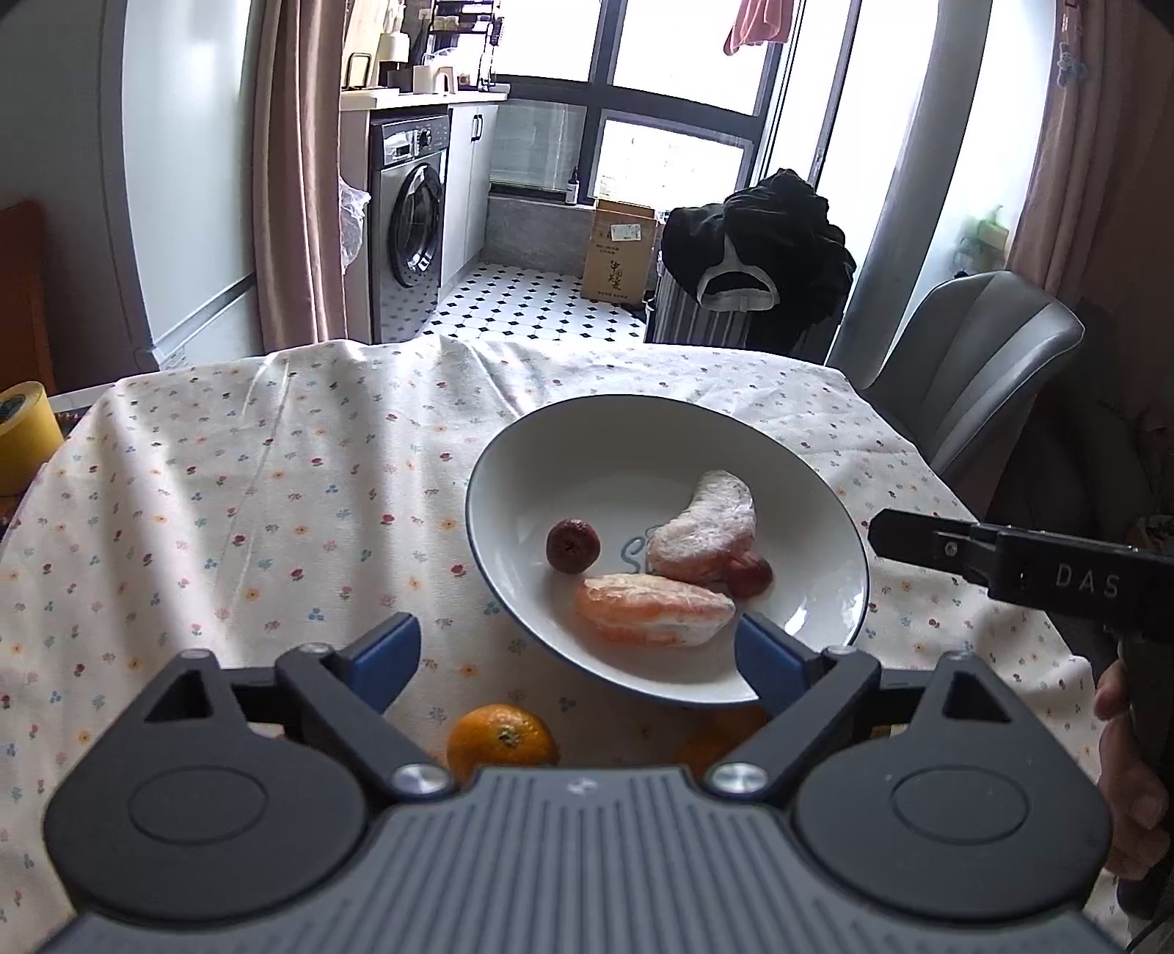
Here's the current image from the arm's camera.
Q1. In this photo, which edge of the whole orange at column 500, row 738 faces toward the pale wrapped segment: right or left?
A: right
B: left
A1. A

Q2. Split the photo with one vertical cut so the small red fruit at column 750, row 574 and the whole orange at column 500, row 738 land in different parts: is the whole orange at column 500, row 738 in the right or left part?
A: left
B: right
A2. A

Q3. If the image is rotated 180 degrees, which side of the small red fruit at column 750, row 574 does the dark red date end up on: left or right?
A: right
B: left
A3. A

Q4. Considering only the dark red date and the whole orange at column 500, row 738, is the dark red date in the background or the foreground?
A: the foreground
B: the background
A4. B

